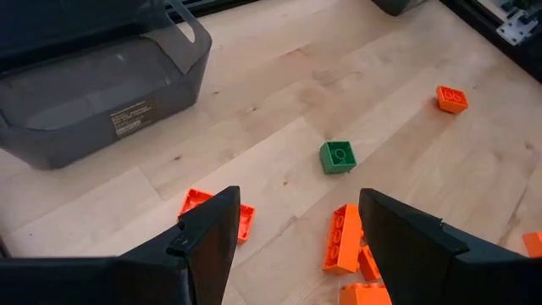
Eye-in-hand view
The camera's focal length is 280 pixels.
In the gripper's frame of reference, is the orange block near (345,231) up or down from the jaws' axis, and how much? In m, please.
Down by 0.105 meters.
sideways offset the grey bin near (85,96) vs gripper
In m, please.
Left by 0.214 meters.
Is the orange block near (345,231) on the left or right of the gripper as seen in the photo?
Right.
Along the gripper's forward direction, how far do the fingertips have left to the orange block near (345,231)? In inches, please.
~5.1 inches.
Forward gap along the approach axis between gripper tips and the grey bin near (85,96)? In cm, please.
~20.1 centimeters.
